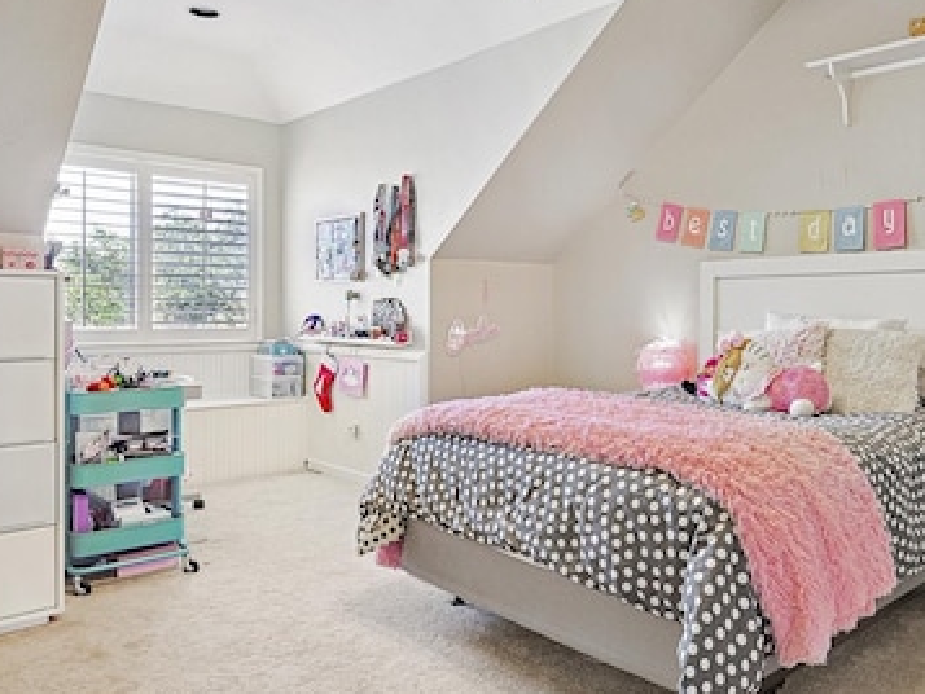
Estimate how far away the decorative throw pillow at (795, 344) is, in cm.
332.2
